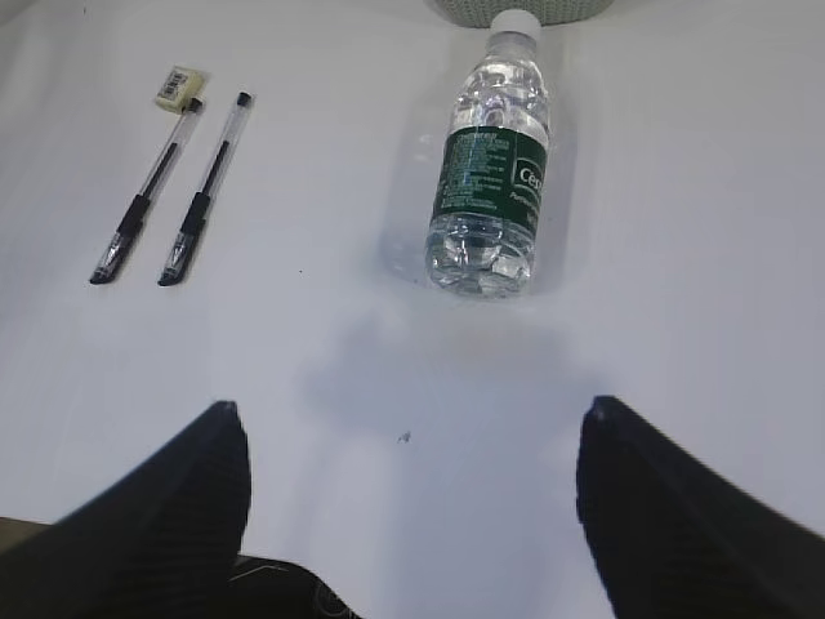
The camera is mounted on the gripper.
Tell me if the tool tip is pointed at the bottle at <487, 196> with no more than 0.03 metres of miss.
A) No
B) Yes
A
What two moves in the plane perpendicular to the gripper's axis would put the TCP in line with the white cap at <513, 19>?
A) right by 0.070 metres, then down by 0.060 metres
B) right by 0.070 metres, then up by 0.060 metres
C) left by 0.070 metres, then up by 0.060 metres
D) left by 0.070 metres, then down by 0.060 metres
B
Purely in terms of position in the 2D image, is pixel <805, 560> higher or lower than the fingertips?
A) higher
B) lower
B
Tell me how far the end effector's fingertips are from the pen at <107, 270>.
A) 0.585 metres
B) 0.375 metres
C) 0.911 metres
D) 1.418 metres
B
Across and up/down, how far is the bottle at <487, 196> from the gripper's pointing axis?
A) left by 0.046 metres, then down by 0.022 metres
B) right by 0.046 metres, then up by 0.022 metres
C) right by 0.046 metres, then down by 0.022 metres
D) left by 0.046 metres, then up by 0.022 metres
C
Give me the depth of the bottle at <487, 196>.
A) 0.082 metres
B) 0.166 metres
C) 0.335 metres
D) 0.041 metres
C
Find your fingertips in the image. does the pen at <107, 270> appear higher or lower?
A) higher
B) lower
A
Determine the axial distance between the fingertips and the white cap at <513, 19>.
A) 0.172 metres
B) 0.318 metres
B
